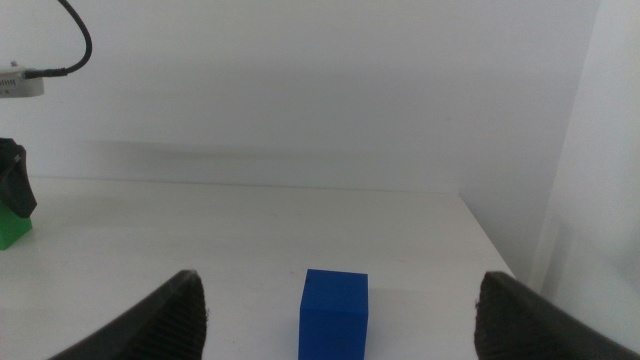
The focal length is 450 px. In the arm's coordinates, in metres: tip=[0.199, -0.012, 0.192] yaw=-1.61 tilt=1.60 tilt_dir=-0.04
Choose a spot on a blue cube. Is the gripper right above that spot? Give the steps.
Blue cube: at (335, 312)
Going straight down, the gripper lands: below the picture
Offset right in the picture ≈ 0.008 m
Offset up in the picture ≈ 0.173 m
Picture right, in the arm's axes = (cos(yaw), sin(yaw)) = (cos(-1.61), sin(-1.61)) = (-0.039, -0.999)
Picture up, in the arm's axes = (-sin(yaw), cos(yaw)) = (0.999, -0.039)
Move = offset right × picture right + offset up × picture up = 0.008 × (-0.039, -0.999) + 0.173 × (0.999, -0.039) = (0.173, -0.015) m
Goal = tip + move = (0.199, -0.012) + (0.173, -0.015) = (0.372, -0.027) m
Length of the move = √(0.173² + (-0.015)²) = 0.174 m
Lined up (within 0.02 m)? 0.174 ≥ 0.02, so no
